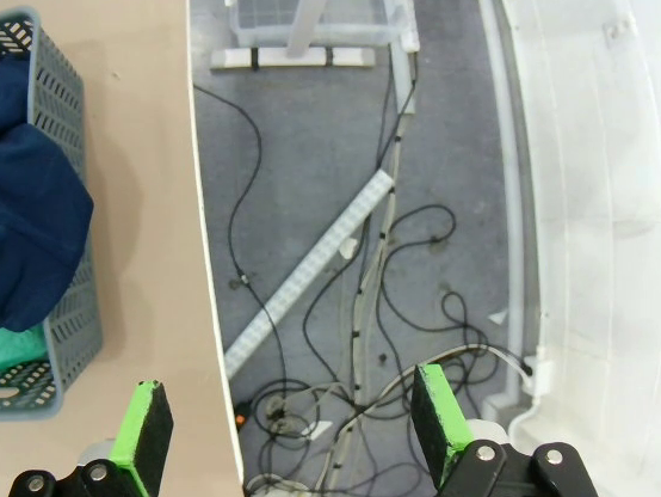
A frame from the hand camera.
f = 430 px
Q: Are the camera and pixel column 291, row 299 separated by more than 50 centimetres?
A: yes
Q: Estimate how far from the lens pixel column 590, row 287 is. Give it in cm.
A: Approximately 112.8 centimetres.
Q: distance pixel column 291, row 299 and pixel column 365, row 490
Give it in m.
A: 0.741 metres
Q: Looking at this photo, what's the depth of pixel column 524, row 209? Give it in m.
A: It's 1.409 metres away.
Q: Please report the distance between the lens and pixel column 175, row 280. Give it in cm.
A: Close to 37.8 centimetres.
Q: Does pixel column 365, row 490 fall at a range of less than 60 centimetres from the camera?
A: no
